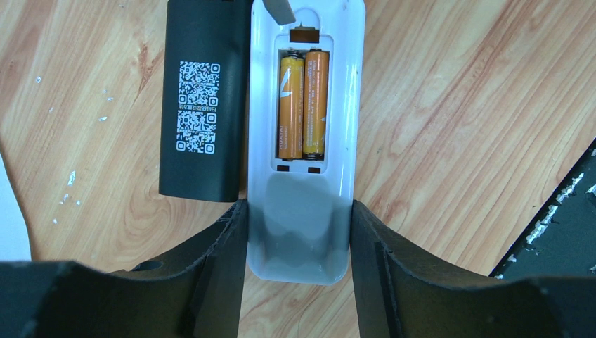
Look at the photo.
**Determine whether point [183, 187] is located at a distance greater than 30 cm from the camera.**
no

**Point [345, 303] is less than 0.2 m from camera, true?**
yes

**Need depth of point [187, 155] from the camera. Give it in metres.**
Point [187, 155] sits about 0.139 m away.

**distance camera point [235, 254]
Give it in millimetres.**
Approximately 104 mm.

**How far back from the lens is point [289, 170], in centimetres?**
Point [289, 170] sits about 13.1 cm away.

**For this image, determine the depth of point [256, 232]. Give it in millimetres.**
135 mm.

